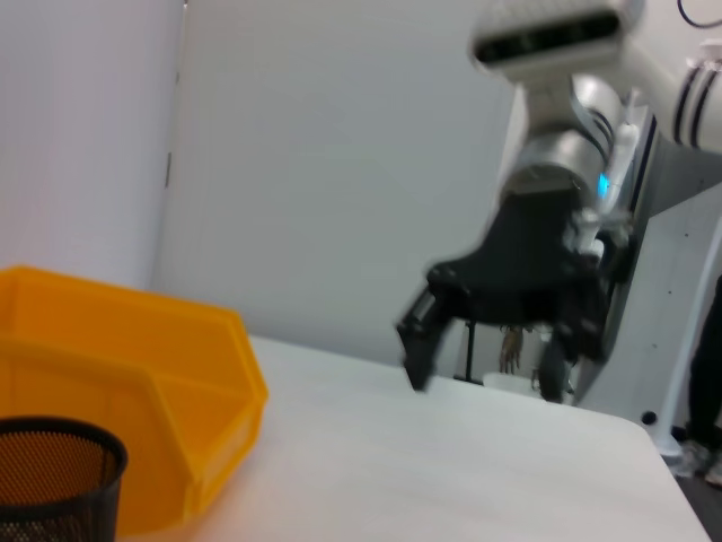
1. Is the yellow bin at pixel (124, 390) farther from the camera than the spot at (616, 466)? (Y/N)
N
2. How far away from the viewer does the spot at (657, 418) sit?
Approximately 207.0 cm
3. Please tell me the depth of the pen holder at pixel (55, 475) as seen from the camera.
Approximately 35.6 cm
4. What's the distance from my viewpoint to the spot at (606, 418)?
Approximately 77.9 cm
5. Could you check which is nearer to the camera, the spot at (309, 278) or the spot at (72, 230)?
The spot at (72, 230)
